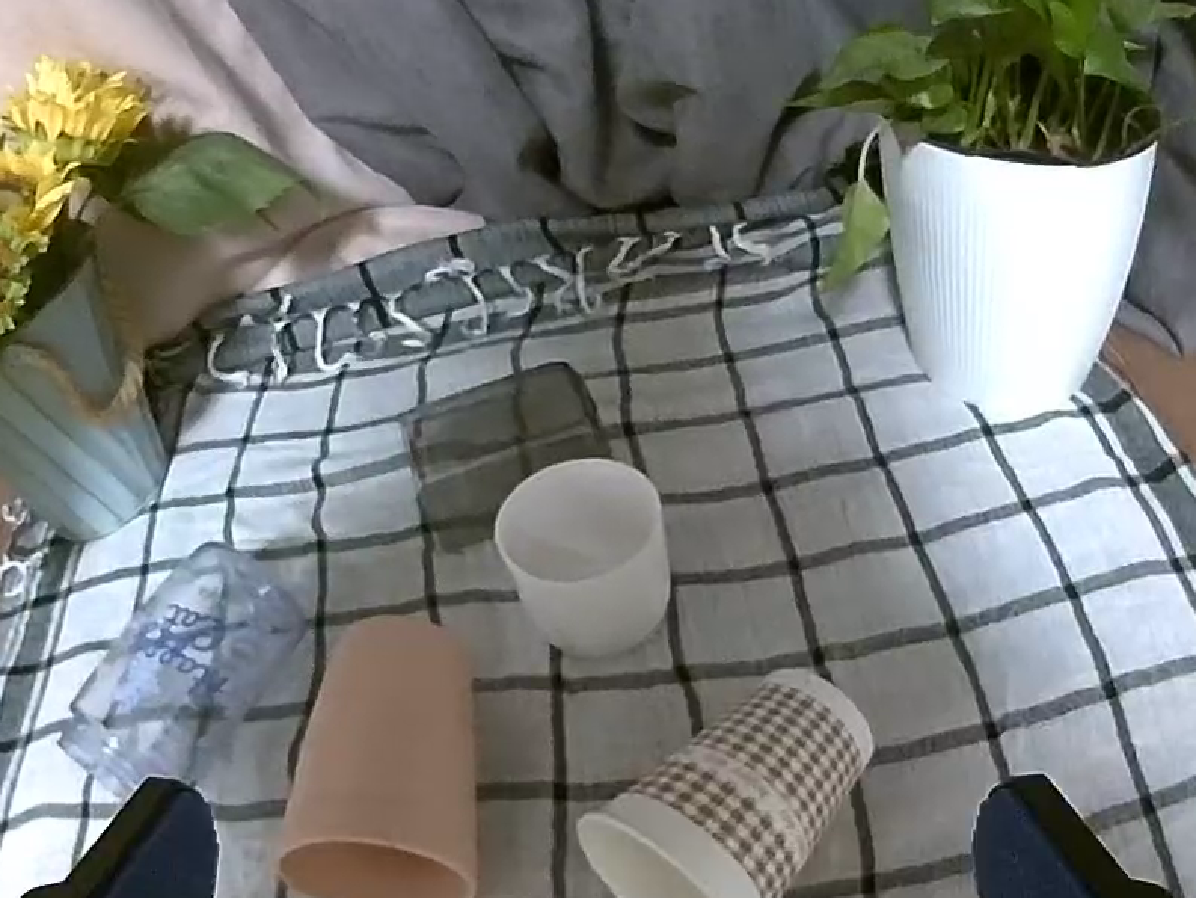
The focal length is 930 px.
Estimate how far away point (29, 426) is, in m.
0.452
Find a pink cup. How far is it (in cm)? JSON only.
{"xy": [388, 773], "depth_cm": 31.2}
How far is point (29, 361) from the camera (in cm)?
42.1
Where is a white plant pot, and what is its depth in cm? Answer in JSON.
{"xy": [1018, 282], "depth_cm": 38.9}
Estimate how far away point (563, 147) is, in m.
0.537
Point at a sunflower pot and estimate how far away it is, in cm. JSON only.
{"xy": [61, 433], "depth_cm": 46.9}
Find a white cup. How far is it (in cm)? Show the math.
Position in the image: (584, 554)
Endpoints: (551, 466), (637, 644)
Size in pixels = √((637 - 551)² + (644 - 466)²) = 198 px
True size ≈ 8.4 cm
Distance from the camera = focal length × true size / size in pixels = 930 × 8.4 / 198 = 39.5 cm
